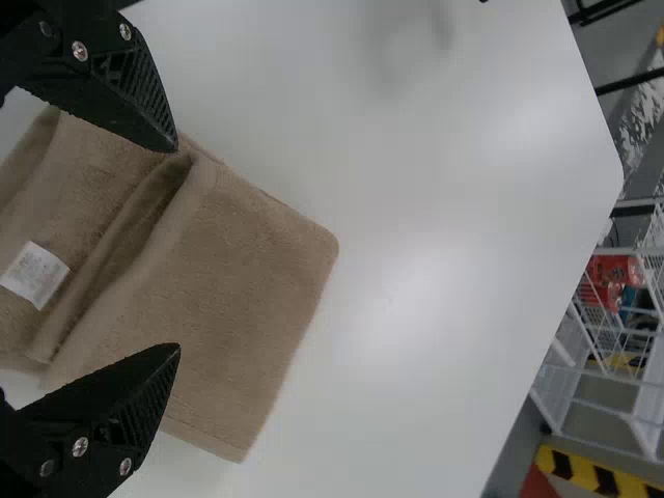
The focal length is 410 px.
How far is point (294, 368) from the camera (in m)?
0.354
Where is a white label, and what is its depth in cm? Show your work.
Location: (36, 274)
Opposite edges: (18, 296), (50, 253)
Apparent size = √((50 - 18)² + (296 - 253)²) = 54 px
Actual size ≈ 2.9 cm
Depth = focal length · actual size / apparent size = 410 · 2.9 / 54 = 22.0 cm
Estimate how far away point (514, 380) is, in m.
0.535
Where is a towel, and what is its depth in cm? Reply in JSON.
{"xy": [245, 301], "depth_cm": 28.4}
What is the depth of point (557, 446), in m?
1.984
